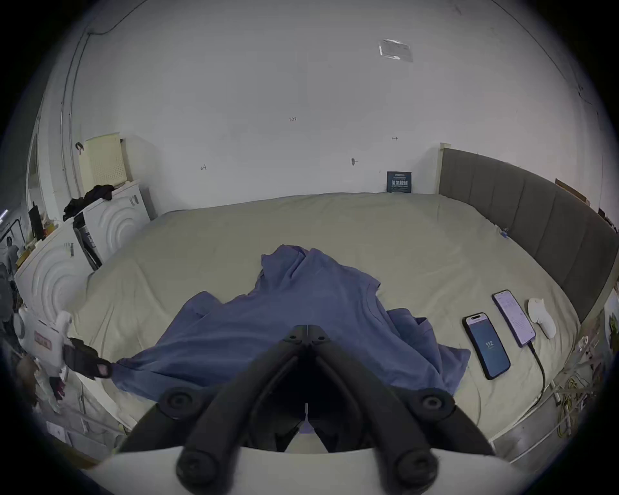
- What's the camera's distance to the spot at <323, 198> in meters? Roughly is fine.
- Around 0.96 m.
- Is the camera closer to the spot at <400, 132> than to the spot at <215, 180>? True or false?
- True.
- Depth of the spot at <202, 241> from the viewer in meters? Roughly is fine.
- Around 0.64 m.
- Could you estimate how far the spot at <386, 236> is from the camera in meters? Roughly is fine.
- Around 0.56 m.
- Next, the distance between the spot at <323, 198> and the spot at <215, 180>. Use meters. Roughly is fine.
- Around 0.74 m.
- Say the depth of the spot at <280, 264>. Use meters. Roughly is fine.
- Around 0.46 m.
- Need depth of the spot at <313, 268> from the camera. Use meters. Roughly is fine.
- Around 0.43 m.
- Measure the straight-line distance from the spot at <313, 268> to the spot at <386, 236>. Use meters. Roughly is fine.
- Around 0.28 m.
